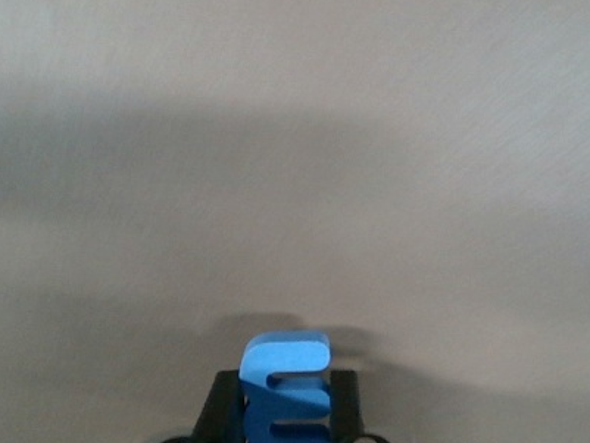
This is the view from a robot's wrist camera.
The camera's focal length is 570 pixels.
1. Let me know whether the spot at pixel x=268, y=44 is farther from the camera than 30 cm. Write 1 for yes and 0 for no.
0
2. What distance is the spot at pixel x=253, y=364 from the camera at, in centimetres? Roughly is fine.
Somewhere near 15 cm.
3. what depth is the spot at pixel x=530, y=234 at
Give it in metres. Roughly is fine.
I'd say 0.16 m.
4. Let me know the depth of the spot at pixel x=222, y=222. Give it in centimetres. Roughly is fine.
The spot at pixel x=222, y=222 sits about 17 cm away.
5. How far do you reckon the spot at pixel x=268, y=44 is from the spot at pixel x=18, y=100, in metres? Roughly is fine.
That's roughly 0.08 m.
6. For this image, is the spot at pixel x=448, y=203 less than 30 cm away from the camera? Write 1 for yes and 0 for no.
1
